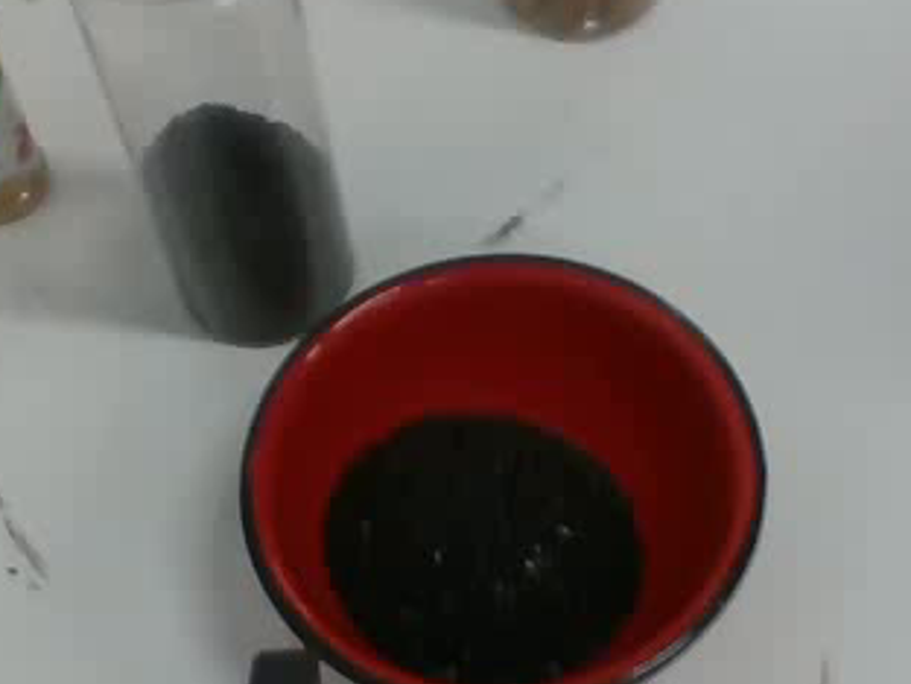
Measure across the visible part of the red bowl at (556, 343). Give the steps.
Actual span ≈ 15.1 cm
Edges: (243, 486), (763, 486)
Apparent span = 763 − 243 = 520 px
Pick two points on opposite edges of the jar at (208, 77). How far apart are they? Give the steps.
Actual span ≈ 6.0 cm
Edges: (111, 105), (307, 49)
Apparent span = √((307 − 111)² + (105 − 49)²) = 204 px
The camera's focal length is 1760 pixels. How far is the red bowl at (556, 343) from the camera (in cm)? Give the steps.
Distance = focal length × actual span ÷ apparent span = 1760 × 15.1 ÷ 520 = 51.1 cm
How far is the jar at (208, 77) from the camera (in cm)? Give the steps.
Distance = focal length × actual span ÷ apparent span = 1760 × 6.0 ÷ 204 = 51.8 cm
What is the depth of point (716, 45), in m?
0.67
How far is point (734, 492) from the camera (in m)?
0.51
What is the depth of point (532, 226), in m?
0.63
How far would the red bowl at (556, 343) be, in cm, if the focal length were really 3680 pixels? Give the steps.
Distance = focal length × actual span ÷ apparent span = 3680 × 15.1 ÷ 520 = 106.9 cm
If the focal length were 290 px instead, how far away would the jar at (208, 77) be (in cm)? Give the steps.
Distance = focal length × actual span ÷ apparent span = 290 × 6.0 ÷ 204 = 8.5 cm
